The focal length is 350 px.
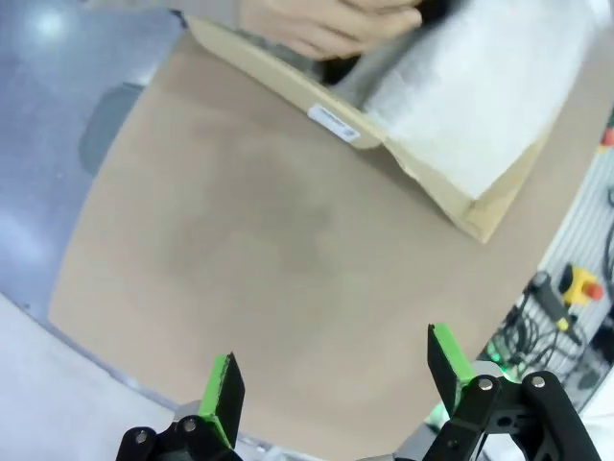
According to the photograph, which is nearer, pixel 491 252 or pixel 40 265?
pixel 491 252

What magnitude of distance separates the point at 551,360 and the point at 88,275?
941 millimetres

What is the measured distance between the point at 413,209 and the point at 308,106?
18.9 centimetres

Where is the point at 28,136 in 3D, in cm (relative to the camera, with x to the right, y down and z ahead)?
(-118.2, -46.4, 103.1)

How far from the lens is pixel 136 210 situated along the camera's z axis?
37.9cm

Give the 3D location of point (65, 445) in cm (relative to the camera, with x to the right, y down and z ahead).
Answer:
(-131.9, 103.9, 128.7)

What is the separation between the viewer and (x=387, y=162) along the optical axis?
0.41 m

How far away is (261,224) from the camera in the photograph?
1.325 ft

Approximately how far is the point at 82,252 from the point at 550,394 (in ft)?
1.57

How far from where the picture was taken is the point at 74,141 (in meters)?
1.08

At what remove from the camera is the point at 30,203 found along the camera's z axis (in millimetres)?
1096

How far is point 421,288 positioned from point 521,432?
0.38 meters

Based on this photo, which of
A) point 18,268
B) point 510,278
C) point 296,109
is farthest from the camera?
point 18,268

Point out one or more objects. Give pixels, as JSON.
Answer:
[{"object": "box", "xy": [422, 177]}]

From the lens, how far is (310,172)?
396 mm

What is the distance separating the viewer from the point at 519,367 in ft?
2.04

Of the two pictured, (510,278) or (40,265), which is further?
(40,265)

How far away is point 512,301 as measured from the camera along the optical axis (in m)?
0.48
